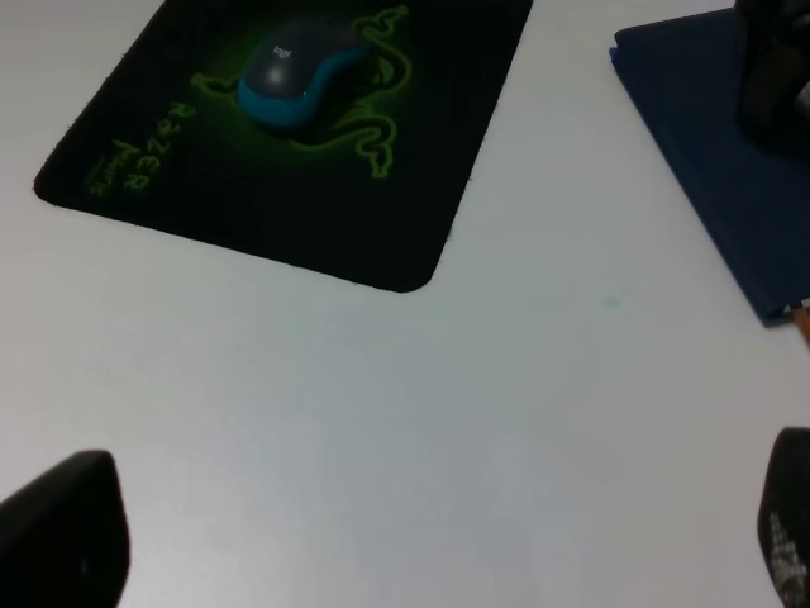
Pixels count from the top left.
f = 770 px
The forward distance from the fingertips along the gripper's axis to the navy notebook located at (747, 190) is 31 cm.
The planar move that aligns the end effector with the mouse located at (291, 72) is 7 cm left and 3 cm up.
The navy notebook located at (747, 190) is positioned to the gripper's right.
